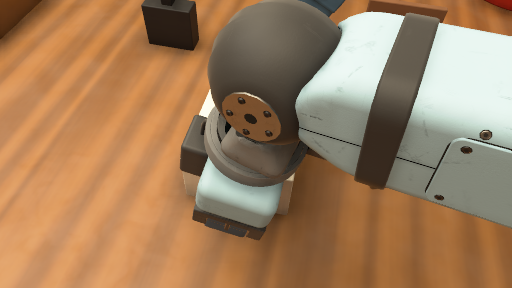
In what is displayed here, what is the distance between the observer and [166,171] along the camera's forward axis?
17.43 inches

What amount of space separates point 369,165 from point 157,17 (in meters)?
0.45

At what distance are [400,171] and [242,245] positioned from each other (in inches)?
9.46

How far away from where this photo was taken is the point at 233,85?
185 millimetres

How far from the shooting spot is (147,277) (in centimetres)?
36.5

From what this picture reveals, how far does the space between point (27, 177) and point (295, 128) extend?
0.36 meters

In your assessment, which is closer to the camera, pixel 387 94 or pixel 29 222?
pixel 387 94

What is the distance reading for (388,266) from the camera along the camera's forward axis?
38.0cm

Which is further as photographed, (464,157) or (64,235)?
(64,235)

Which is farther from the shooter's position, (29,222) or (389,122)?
(29,222)

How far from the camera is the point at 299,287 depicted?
14.33 inches

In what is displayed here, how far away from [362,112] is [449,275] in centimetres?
29.1

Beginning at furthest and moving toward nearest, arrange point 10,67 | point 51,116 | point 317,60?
point 10,67 → point 51,116 → point 317,60

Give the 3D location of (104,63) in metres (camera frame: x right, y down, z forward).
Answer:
(-0.215, -0.114, 0.559)

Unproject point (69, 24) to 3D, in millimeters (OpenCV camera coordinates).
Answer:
(-292, -187, 616)

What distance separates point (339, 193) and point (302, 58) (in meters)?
0.28

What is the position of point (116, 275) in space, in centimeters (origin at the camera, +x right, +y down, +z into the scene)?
(-13.0, 12.2, 36.6)

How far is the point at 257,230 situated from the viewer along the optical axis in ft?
0.90

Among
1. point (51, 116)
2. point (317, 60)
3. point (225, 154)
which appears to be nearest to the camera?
point (317, 60)

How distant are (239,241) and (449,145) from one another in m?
0.27

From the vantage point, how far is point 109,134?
475mm

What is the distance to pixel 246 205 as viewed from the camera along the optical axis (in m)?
0.25

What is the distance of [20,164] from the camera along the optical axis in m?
0.44
